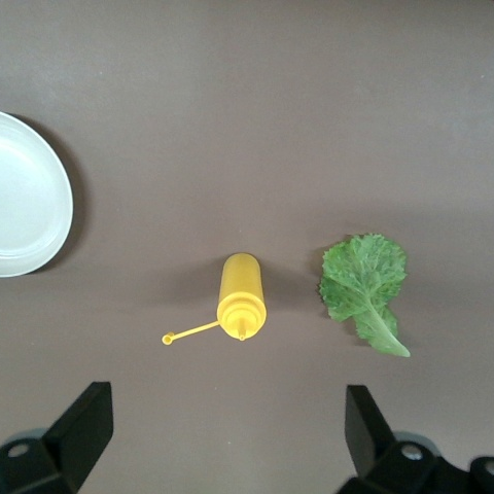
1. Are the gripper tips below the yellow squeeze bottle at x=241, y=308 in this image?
yes
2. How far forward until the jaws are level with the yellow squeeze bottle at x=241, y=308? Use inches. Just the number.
8.0
